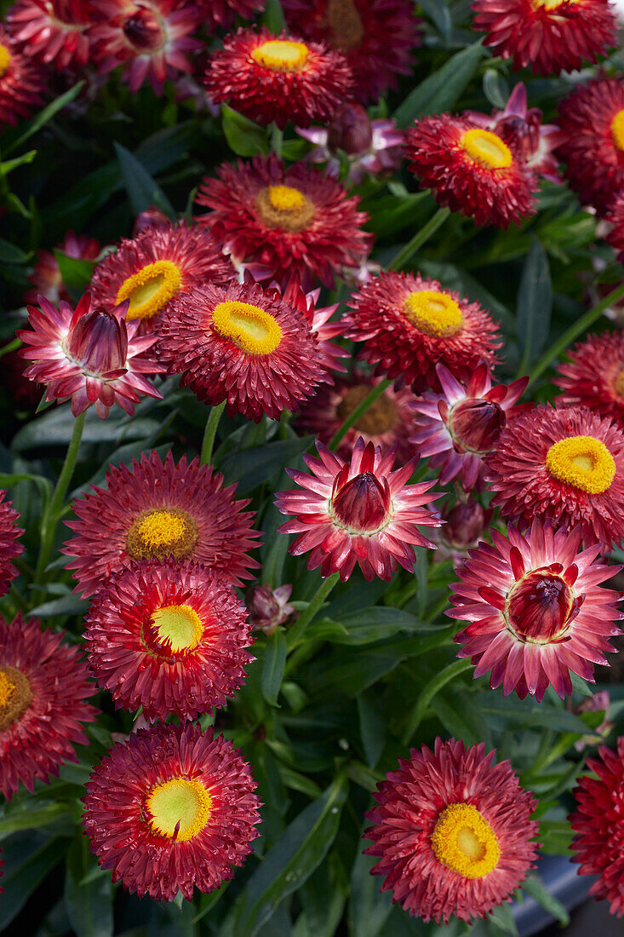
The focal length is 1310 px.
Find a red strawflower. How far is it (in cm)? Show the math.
Location: (160, 521)
Opposite edges: (71, 528), (252, 515)
Span in pixels = sqrt((252 - 71)^2 + (528 - 515)^2) = 181 px
True span ≈ 5.1 cm
Depth = focal length * true span / span in pixels = 1310 * 5.1 / 181 = 36.9 cm
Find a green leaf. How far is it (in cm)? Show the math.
Location: (534, 303)
Opposite edges: (523, 372), (538, 240)
Span in pixels = sqrt((538 - 523)^2 + (372 - 240)^2) = 133 px
True span ≈ 5.1 cm
Depth = focal length * true span / span in pixels = 1310 * 5.1 / 133 = 50.2 cm
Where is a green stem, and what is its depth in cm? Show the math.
Location: (59, 498)
Opposite edges: (37, 583), (85, 411)
Span in pixels = sqrt((85 - 37)^2 + (583 - 411)^2) = 179 px
True span ≈ 5.5 cm
Depth = focal length * true span / span in pixels = 1310 * 5.5 / 179 = 40.3 cm
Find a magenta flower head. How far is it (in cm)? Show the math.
Location: (88, 356)
Opposite edges: (20, 330), (161, 395)
Span in pixels = sqrt((161 - 20)^2 + (395 - 330)^2) = 155 px
True span ≈ 4.2 cm
Depth = focal length * true span / span in pixels = 1310 * 4.2 / 155 = 35.5 cm
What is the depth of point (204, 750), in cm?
33.8
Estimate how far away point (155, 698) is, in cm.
32.5
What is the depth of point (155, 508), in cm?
37.1
